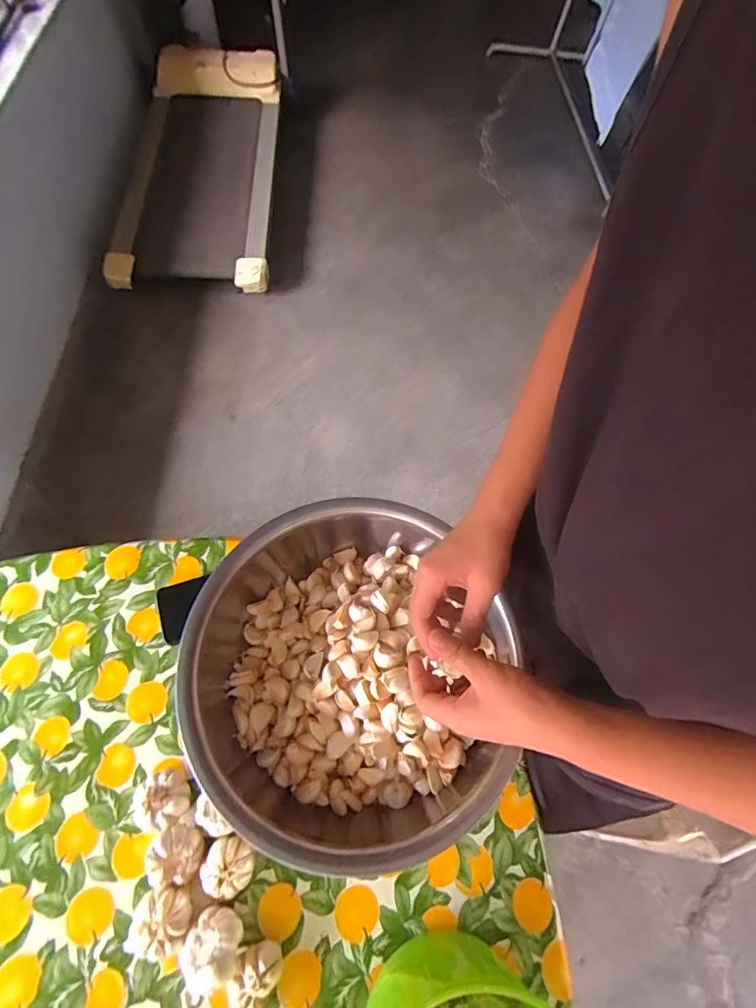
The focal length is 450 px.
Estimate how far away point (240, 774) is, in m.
0.488
